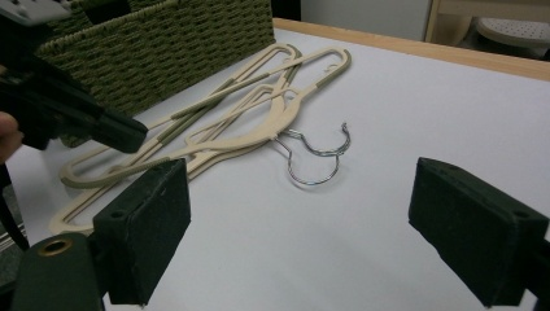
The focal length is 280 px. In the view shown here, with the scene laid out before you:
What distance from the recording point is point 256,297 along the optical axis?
0.619 ft

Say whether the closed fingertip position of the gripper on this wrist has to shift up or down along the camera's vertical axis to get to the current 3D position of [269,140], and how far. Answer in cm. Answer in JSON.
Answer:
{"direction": "up", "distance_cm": 2.5}

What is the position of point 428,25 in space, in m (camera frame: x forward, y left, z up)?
(1.289, -0.715, 0.606)

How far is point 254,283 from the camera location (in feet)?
0.643

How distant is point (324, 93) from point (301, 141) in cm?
9.7

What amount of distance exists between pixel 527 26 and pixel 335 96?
5.589 ft

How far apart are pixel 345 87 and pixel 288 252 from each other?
0.238m

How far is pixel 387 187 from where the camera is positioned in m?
0.239

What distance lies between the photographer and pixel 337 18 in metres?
1.536

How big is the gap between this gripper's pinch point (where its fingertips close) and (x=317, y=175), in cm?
15.2

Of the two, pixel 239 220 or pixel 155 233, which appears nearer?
pixel 155 233

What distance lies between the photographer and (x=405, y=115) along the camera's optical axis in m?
0.305

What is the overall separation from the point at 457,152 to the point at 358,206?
11.2 centimetres

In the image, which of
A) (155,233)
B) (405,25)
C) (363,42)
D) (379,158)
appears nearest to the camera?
(155,233)

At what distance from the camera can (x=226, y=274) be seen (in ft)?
0.669

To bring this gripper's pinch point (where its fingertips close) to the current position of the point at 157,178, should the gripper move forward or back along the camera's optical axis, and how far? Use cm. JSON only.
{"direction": "back", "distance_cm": 2.9}

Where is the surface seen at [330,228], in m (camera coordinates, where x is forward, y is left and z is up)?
(0.218, -0.044, -0.056)

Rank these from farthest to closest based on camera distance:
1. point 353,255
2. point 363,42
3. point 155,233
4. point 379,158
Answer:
point 363,42, point 379,158, point 353,255, point 155,233

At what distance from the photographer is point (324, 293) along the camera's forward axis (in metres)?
0.184

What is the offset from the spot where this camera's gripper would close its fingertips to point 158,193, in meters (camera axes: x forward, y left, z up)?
(-0.034, 0.041, -0.002)

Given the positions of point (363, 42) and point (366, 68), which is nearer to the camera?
point (366, 68)

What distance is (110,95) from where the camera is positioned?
14.30 inches

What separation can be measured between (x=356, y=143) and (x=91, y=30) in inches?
12.79

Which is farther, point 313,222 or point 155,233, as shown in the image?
point 313,222

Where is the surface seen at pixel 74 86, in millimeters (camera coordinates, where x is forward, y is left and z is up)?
(250, 178, 63)

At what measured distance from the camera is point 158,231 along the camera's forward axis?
0.077 m
